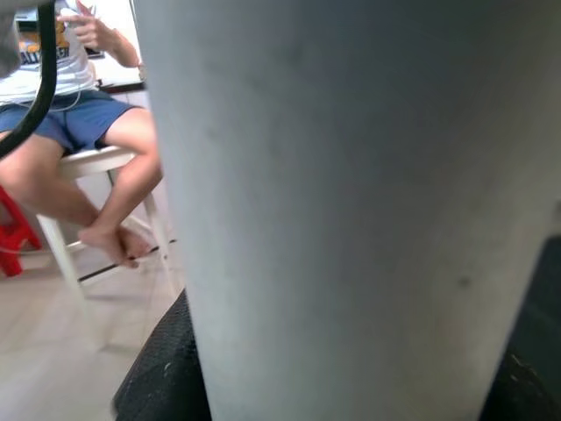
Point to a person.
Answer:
(78, 124)

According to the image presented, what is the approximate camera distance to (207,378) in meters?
0.063

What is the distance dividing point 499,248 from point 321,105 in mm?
32

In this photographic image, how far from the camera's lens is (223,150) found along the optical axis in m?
0.047

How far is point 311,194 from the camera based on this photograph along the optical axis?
0.154ft

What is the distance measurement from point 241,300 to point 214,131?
0.026 m

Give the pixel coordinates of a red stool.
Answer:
(13, 237)

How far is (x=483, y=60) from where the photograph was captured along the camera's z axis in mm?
40

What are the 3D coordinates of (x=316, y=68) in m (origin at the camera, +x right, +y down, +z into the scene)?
(0.004, -0.016, 0.041)

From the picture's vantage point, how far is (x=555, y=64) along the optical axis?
4.1 centimetres

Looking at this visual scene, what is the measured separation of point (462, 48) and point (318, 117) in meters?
0.018

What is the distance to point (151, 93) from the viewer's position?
0.165 feet

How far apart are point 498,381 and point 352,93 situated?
58mm

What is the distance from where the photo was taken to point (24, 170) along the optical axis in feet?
3.130

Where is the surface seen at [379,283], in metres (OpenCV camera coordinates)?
(0.014, 0.011, 0.051)

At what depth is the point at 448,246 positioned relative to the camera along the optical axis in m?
0.049
